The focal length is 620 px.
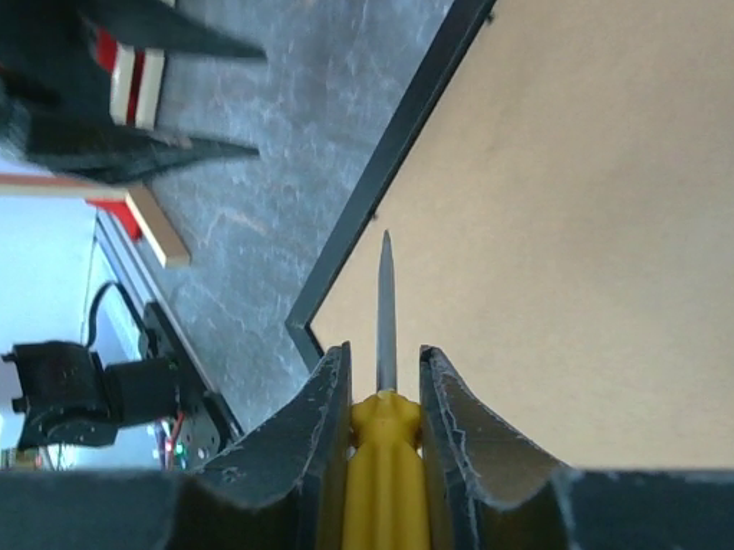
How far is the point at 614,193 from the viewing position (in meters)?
0.229

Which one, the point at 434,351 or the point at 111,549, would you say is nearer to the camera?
the point at 111,549

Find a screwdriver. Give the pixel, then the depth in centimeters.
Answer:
[382, 488], 10.6 centimeters

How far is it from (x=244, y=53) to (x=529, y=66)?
0.147 meters

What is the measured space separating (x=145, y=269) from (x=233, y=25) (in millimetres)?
297

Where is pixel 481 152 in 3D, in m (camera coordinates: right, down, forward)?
(0.052, -0.055, 0.280)

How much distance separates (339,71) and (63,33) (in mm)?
162

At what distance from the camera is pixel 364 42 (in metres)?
0.369

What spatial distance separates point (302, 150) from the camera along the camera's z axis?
42.7 cm

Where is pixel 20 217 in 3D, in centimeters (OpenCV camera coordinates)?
(-41.6, -6.9, 76.5)

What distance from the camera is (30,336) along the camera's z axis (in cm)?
86.6

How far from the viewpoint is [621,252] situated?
0.228 m

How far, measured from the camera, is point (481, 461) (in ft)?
0.256

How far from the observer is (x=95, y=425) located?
52.9 centimetres

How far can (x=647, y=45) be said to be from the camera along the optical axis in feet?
0.710

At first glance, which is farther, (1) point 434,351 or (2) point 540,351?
(2) point 540,351

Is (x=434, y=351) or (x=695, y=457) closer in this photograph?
(x=434, y=351)

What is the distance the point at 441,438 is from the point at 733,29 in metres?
0.181
